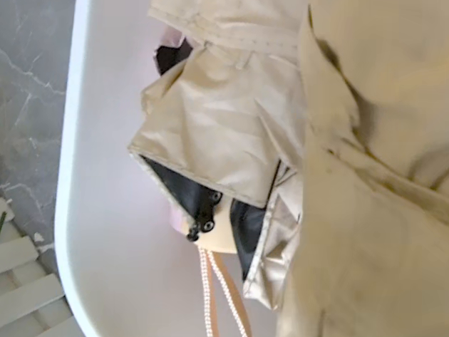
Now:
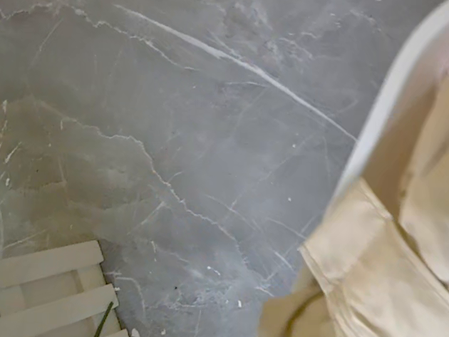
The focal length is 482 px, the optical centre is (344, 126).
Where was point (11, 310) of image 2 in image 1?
out of view
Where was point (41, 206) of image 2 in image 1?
out of view
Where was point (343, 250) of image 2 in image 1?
moved
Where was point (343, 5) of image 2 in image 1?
out of view
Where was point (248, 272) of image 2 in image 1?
hidden
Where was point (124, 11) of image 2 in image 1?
out of view
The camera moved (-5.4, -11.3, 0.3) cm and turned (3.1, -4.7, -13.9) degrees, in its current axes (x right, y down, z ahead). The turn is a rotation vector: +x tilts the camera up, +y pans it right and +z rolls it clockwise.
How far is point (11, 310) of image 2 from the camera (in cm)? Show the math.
In image 1: out of view, so can't triangulate
Depth by eye ≈ 32.9 cm
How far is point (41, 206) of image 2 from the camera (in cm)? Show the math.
In image 1: out of view, so can't triangulate
Depth by eye ≈ 44.4 cm
